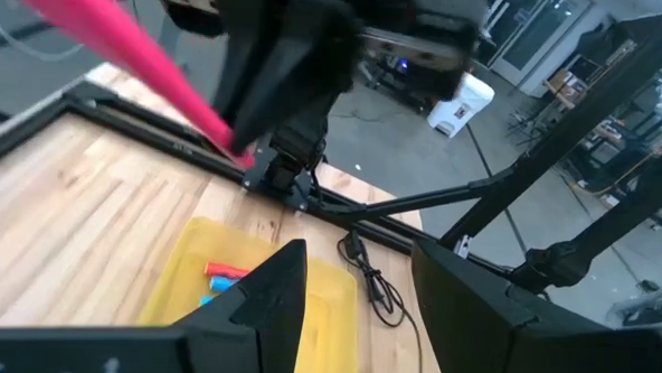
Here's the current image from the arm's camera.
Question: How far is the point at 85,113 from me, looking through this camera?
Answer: 23.2 in

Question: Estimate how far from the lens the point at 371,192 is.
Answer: 33.5 in

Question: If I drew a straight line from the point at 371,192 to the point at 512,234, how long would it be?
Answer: 104.1 in

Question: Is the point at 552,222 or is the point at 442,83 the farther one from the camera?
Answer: The point at 552,222

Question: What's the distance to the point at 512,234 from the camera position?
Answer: 119.5 in

